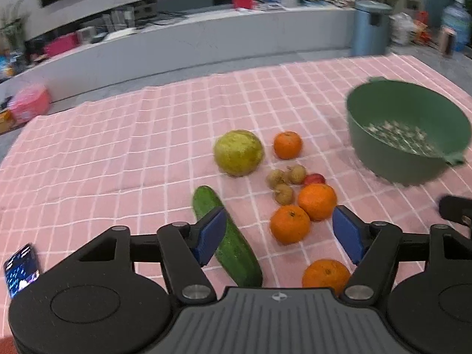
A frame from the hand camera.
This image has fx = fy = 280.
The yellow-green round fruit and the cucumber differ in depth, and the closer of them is the cucumber.
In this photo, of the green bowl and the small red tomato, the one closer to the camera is the small red tomato.
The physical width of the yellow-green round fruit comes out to 6.4 cm.
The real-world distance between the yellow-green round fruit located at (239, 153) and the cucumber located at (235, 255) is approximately 13.6 cm.
